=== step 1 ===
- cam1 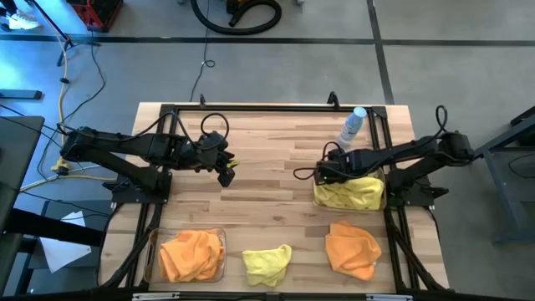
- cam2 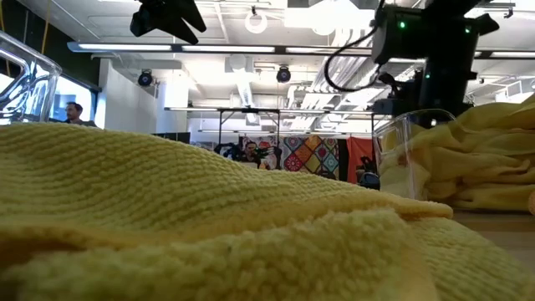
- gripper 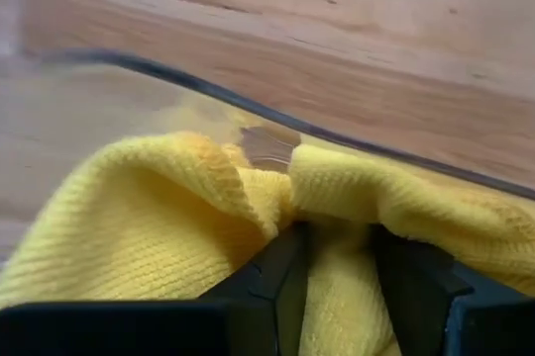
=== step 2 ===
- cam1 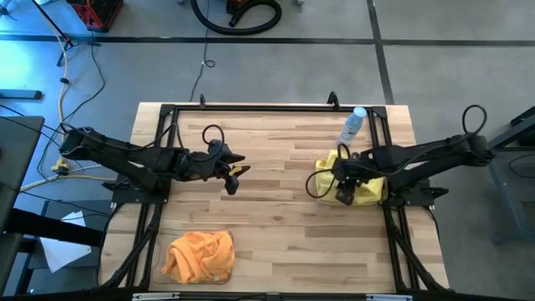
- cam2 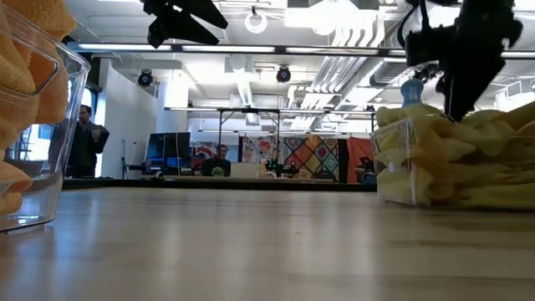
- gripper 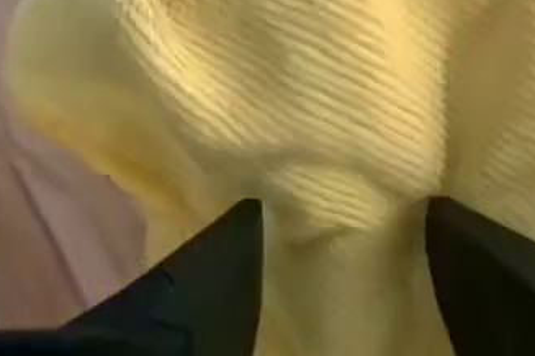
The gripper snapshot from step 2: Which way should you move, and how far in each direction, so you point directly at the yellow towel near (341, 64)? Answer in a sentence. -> Shift 0 centimetres left and 3 centimetres up.
